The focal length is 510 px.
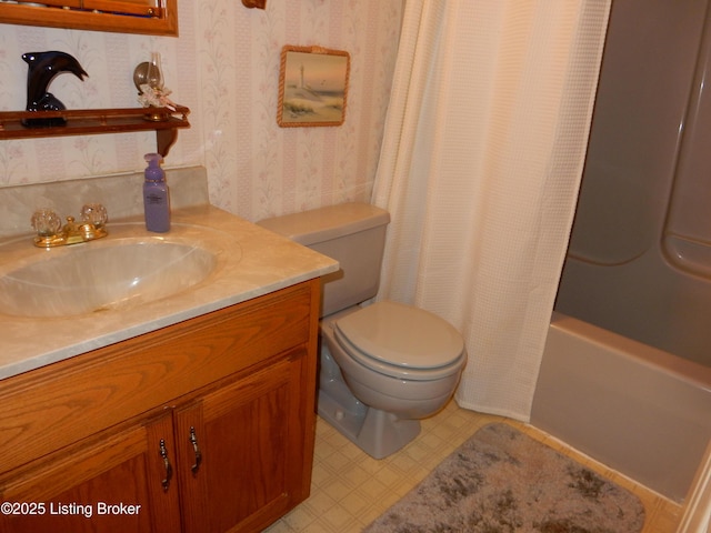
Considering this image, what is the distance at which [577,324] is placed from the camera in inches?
70.5

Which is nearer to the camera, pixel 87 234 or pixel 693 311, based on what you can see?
pixel 87 234

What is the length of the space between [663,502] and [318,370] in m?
1.24

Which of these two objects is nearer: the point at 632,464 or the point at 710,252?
the point at 632,464

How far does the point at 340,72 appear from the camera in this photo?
5.59 ft

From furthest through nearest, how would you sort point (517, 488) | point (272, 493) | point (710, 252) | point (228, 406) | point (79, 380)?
1. point (710, 252)
2. point (517, 488)
3. point (272, 493)
4. point (228, 406)
5. point (79, 380)

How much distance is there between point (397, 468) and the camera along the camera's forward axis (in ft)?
5.62

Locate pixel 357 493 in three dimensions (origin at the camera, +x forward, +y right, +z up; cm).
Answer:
(160, 1, -72)

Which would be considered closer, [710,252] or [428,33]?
[428,33]

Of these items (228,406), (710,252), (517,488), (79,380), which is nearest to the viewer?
(79,380)

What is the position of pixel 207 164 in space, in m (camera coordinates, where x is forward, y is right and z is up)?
(1.49, -0.44, 0.30)

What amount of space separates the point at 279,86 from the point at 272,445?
1.05 meters

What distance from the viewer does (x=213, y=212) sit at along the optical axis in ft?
4.77

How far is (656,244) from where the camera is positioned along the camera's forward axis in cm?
218

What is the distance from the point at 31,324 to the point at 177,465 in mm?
426

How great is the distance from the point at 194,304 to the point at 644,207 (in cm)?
201

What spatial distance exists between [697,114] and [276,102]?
1.67 metres

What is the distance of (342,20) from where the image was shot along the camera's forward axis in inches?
65.5

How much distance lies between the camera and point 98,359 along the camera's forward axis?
863 millimetres

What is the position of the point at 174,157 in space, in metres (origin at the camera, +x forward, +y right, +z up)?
(1.42, -0.50, 0.31)

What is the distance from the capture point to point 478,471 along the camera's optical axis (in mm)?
1699

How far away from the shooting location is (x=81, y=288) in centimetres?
115

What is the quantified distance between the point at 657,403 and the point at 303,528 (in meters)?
1.15
